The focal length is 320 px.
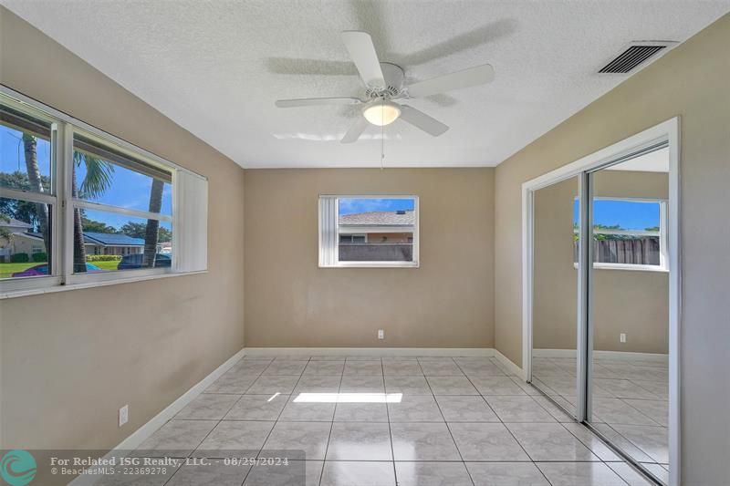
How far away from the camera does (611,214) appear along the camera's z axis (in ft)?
7.82

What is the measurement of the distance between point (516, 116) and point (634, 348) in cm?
194

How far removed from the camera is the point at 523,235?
11.6 ft

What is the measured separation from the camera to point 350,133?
2.40 m

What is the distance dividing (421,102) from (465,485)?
2.60 m

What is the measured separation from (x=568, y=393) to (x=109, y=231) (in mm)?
3961

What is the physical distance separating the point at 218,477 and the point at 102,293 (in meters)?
1.39

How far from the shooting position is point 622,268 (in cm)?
232

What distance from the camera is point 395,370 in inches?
151

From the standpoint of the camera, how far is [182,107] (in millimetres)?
2506

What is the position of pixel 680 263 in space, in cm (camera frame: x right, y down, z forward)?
(171, 11, 172)

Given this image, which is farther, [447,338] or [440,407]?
[447,338]

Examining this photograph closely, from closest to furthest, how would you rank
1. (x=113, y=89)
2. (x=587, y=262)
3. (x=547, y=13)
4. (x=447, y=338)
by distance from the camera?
1. (x=547, y=13)
2. (x=113, y=89)
3. (x=587, y=262)
4. (x=447, y=338)

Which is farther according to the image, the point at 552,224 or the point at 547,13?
the point at 552,224

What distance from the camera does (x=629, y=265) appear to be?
2.25 m

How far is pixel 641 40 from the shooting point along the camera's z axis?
1.66 metres

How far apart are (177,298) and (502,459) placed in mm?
2892

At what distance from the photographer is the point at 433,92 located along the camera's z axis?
177 centimetres

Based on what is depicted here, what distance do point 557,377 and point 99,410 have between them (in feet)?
12.1

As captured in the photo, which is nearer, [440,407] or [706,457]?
[706,457]

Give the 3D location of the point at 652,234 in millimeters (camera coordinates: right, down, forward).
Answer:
(1816, -52, 2000)

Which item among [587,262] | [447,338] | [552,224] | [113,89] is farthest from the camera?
[447,338]

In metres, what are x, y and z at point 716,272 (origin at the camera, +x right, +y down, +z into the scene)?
(1.71, 0.14, 1.54)
